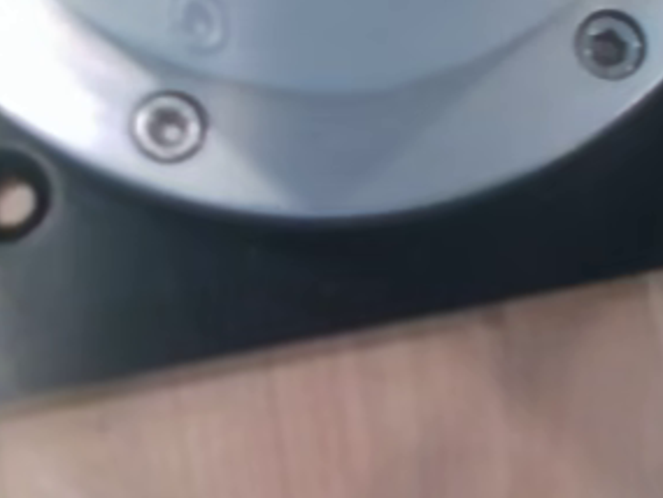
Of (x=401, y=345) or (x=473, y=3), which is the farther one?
(x=401, y=345)

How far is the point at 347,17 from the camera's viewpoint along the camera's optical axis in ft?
0.502

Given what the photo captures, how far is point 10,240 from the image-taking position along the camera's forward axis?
0.183 meters

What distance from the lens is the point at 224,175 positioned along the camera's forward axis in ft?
0.565

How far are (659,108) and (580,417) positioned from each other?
4.2cm

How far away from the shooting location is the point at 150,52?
6.78 inches

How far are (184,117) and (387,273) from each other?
0.105 feet

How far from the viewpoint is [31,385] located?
18.0 cm

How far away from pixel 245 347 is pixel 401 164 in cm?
3.1

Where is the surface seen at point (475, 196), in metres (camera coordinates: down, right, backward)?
(-0.006, 0.018, -0.174)

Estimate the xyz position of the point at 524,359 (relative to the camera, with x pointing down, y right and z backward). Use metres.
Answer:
(0.014, 0.025, -0.183)

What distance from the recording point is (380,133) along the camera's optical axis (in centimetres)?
17.2

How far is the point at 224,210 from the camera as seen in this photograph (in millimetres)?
174

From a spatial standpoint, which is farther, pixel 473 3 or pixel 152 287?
pixel 152 287

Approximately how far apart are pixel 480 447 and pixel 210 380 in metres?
0.036

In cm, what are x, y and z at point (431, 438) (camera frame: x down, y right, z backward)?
(2.4, 1.3, -18.2)

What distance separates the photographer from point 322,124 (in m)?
0.172

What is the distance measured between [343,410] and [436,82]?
4.4 centimetres

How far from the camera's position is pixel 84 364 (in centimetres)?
18.0
